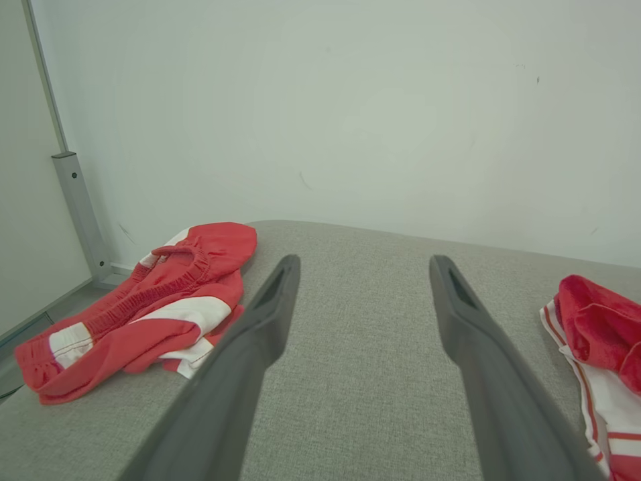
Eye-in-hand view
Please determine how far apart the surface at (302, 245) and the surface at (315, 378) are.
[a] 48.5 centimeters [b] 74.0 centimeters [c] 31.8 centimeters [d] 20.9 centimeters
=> d
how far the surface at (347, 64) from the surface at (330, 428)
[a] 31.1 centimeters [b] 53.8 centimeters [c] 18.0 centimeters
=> b
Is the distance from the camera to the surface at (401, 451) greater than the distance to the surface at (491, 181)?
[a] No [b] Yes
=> a
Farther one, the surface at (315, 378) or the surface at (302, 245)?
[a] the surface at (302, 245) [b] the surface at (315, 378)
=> a
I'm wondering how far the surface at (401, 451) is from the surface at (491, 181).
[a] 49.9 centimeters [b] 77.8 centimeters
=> a
